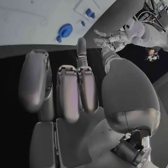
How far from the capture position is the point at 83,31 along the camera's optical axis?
14.26 inches

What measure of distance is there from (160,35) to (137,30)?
0.605 ft

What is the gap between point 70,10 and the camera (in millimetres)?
210

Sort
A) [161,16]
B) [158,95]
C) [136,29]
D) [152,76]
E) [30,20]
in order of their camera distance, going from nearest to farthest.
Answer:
[30,20]
[136,29]
[161,16]
[158,95]
[152,76]

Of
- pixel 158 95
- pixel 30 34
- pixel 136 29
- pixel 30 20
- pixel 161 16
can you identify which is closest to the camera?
pixel 30 20

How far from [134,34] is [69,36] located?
1.060 feet

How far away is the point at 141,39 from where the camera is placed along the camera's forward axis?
30.5 cm

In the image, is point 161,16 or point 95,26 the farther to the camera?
point 161,16

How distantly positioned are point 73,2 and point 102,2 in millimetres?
135

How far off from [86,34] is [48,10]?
0.28m

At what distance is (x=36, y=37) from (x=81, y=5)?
181 millimetres

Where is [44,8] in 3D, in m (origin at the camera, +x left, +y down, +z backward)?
(0.113, -0.152, -0.156)

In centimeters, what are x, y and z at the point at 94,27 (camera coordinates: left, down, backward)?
(-5.8, -25.6, -39.0)

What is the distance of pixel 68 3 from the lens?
18.4cm

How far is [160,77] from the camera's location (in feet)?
5.76

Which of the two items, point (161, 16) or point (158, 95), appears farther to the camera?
point (158, 95)

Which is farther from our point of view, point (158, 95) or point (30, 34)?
point (158, 95)

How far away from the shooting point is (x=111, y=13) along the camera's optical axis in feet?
1.12

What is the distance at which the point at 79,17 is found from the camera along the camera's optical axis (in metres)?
0.26

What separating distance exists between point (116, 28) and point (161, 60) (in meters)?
2.36

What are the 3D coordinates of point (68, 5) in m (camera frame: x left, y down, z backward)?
(0.055, -0.189, -0.190)

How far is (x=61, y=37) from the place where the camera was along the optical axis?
31.7 centimetres

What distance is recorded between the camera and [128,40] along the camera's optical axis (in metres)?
0.33
